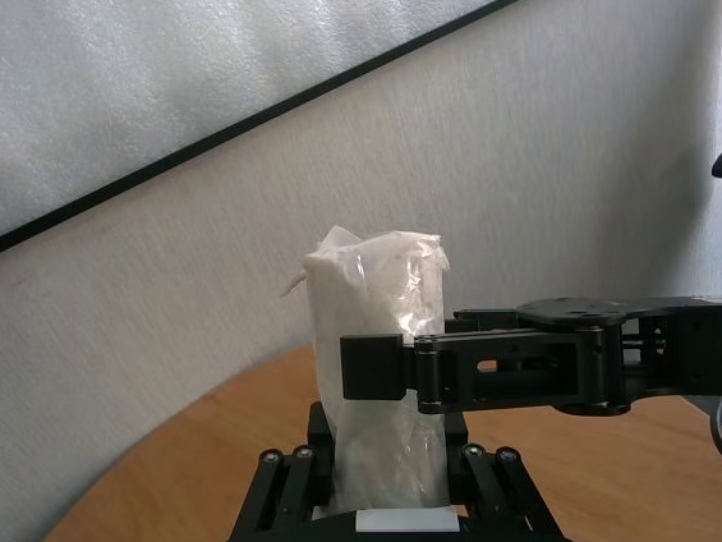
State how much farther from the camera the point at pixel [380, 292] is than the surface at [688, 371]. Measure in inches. Around 1.2 inches deeper.
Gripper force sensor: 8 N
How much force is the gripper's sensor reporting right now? 8 N
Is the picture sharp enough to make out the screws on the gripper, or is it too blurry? Sharp enough
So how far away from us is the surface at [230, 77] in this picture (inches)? The depth is 18.2 inches.
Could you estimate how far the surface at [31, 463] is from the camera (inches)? 18.6 inches.
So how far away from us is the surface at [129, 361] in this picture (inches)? Roughly 19.7 inches.
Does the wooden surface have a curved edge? Yes, it's curved.
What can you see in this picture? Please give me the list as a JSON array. ["clear plastic-wrapped pale package", "black robot gripper", "second black robot arm", "round wooden tabletop", "grey wall", "black strip"]
